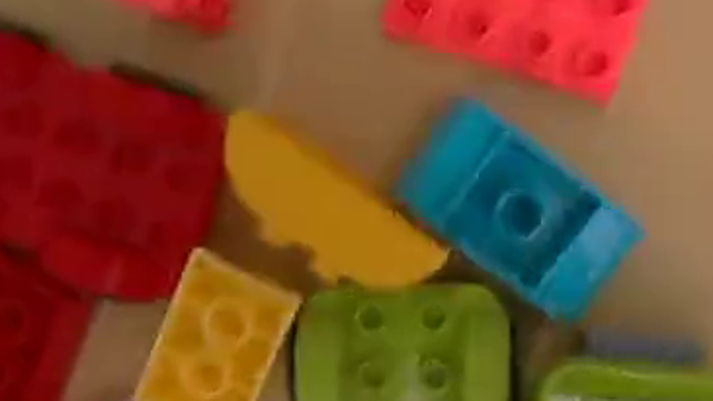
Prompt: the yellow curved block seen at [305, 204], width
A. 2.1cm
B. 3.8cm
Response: A

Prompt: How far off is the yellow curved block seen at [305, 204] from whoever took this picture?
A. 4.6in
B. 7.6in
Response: B

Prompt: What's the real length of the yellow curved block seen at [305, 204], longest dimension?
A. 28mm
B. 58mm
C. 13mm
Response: B

